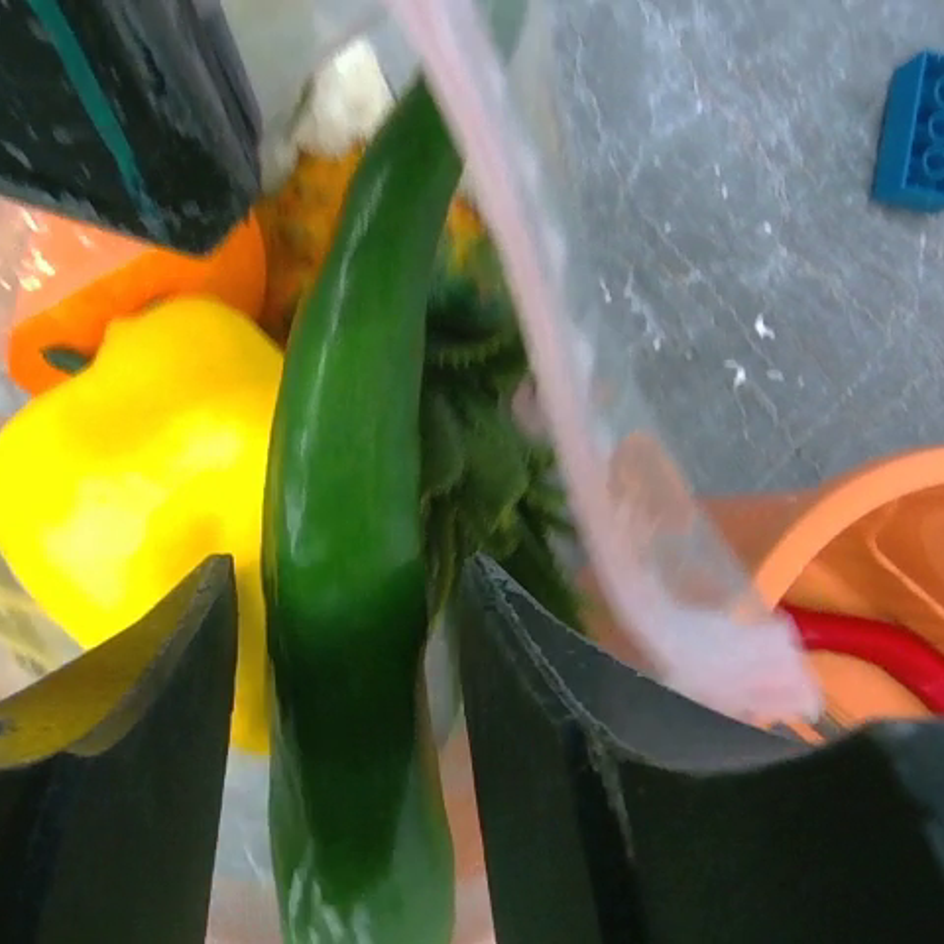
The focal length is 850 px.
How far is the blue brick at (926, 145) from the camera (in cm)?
37.4
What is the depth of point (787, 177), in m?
0.39
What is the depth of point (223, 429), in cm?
15.4
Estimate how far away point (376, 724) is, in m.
0.14
